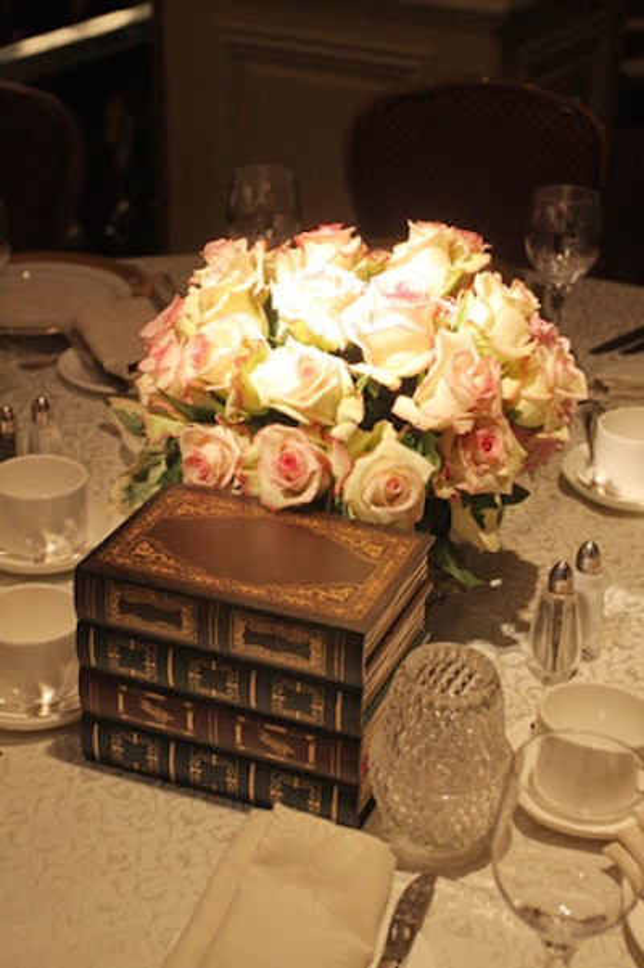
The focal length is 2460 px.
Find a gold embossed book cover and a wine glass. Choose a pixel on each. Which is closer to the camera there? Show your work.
Gold embossed book cover: pixel (250, 575), depth ≈ 167.5 cm
Wine glass: pixel (562, 239), depth ≈ 239.5 cm
Compare the depths: 167.5 < 239.5
Closer: gold embossed book cover
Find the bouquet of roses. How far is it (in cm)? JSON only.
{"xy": [355, 380], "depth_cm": 182.9}
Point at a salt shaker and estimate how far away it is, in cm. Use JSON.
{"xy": [557, 627], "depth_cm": 182.7}
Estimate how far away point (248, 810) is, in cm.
168.9
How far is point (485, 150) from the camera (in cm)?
293.2
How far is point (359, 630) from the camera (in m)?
1.607
